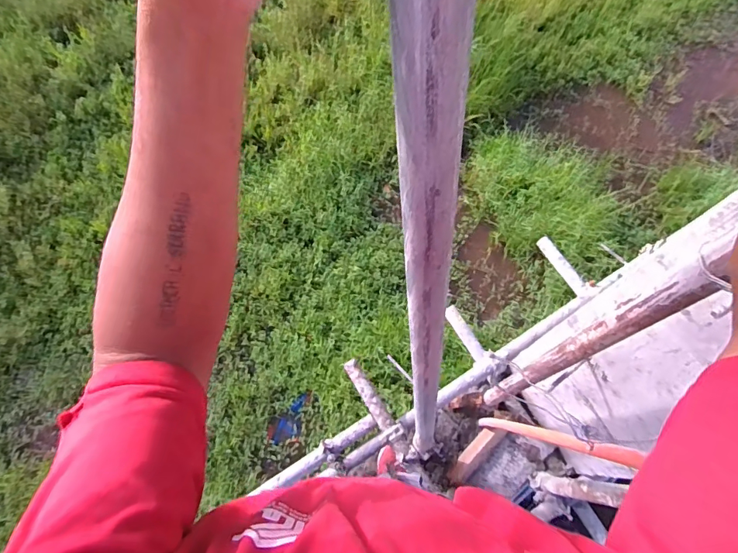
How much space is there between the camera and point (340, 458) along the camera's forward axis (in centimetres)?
124.3

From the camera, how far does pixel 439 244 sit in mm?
402

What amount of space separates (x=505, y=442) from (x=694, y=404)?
3.765ft

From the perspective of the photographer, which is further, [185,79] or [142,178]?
[142,178]

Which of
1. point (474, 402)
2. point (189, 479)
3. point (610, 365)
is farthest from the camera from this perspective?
point (474, 402)

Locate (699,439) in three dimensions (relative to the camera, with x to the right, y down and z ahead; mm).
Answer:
(185, 91, 244)

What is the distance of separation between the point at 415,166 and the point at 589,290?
4.159ft

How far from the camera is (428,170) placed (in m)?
0.321

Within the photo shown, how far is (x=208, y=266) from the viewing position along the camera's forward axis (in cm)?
31.4

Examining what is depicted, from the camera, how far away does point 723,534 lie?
212 millimetres

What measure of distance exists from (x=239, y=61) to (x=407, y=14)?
105mm

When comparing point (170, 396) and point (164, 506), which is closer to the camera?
point (164, 506)

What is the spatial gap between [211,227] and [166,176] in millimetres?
45

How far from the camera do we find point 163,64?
0.242 metres

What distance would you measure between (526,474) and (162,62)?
1.389m

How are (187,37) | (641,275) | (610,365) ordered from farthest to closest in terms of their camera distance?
(610,365) > (641,275) > (187,37)

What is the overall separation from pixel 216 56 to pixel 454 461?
1326 mm

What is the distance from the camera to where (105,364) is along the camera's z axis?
1.032 ft

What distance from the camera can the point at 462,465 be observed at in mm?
1297

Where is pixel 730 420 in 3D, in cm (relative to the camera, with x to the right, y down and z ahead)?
(19.7, 7.9, 23.8)

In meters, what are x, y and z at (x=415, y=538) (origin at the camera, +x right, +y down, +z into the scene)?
(0.031, 0.172, 0.286)

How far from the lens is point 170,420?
29.4cm
